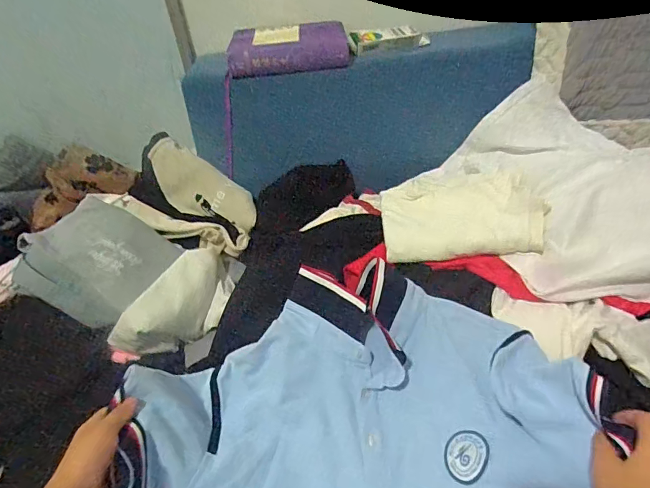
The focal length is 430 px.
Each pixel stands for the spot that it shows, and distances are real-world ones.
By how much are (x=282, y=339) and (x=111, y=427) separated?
204 millimetres

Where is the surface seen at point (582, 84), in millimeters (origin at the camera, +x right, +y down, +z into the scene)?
(398, -246, 670)

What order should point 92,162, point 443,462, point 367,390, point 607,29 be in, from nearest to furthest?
point 443,462, point 367,390, point 607,29, point 92,162

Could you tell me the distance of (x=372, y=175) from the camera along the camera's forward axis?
0.74 m

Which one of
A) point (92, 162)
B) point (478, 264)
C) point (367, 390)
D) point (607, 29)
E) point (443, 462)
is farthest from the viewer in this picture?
point (92, 162)

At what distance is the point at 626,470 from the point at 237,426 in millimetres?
372

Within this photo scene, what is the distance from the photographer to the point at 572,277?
53.4cm

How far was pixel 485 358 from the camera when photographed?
48.8 cm

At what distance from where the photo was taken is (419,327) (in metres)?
0.52

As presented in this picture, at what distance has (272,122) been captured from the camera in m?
0.71

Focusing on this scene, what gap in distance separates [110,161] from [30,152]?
18.6 centimetres

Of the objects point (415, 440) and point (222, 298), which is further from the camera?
point (222, 298)

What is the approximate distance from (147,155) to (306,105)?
28.9cm

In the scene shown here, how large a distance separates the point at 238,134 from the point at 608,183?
55.1 cm

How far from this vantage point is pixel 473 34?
718mm

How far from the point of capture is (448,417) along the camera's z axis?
1.572 feet

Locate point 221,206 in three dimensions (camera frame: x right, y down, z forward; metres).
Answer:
(-0.174, -0.064, 0.734)

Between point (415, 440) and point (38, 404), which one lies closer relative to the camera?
point (415, 440)

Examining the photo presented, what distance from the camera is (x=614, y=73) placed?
0.66m

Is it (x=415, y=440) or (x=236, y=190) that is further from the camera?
(x=236, y=190)

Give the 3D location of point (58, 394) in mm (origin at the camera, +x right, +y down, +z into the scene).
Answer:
(-400, 225, 652)

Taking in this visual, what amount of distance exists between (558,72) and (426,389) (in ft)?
1.67

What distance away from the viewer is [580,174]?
601 mm
